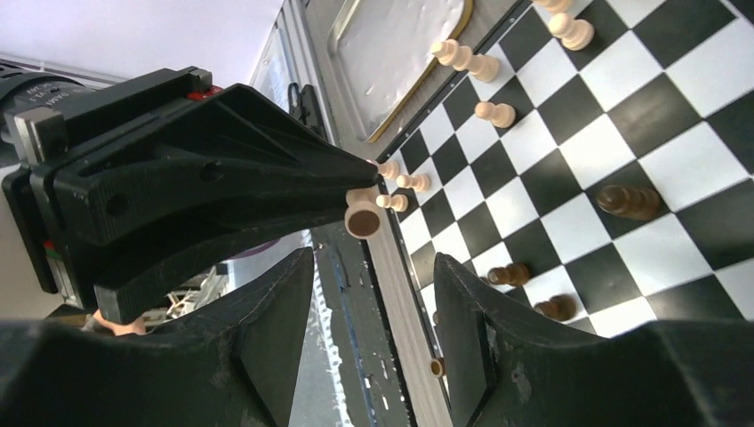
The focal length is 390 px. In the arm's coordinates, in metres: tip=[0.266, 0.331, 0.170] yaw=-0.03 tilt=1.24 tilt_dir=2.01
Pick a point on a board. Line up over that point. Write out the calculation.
Board: at (635, 106)
Where the gripper would land: (556, 260)
Offset right in the image ≈ 0.051 m
Offset up in the image ≈ 0.081 m
Image right, in the arm's axes = (cos(yaw), sin(yaw)) = (cos(-0.03), sin(-0.03)) = (1.000, -0.030)
Image up, in the arm's axes = (-sin(yaw), cos(yaw)) = (0.030, 1.000)
Move = offset right × image right + offset up × image up = 0.051 × (1.000, -0.030) + 0.081 × (0.030, 1.000) = (0.053, 0.079) m
Target = tip + move = (0.266, 0.331) + (0.053, 0.079) = (0.319, 0.410) m
Length of the move = √(0.053² + 0.079²) = 0.095 m
Lined up before moving (within 0.02 m)? 0.095 ≥ 0.02, so no
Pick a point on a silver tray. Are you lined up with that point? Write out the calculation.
Silver tray: at (386, 31)
Where the gripper would land: (556, 260)
Offset right in the image ≈ -0.179 m
Offset up in the image ≈ 0.244 m
Image right, in the arm's axes = (cos(yaw), sin(yaw)) = (cos(-0.03), sin(-0.03)) = (1.000, -0.030)
Image up, in the arm's axes = (-sin(yaw), cos(yaw)) = (0.030, 1.000)
Move = offset right × image right + offset up × image up = -0.179 × (1.000, -0.030) + 0.244 × (0.030, 1.000) = (-0.172, 0.249) m
Target = tip + move = (0.266, 0.331) + (-0.172, 0.249) = (0.094, 0.580) m
Length of the move = √((-0.172)² + 0.249²) = 0.303 m
Lined up (within 0.02 m)? 0.303 ≥ 0.02, so no
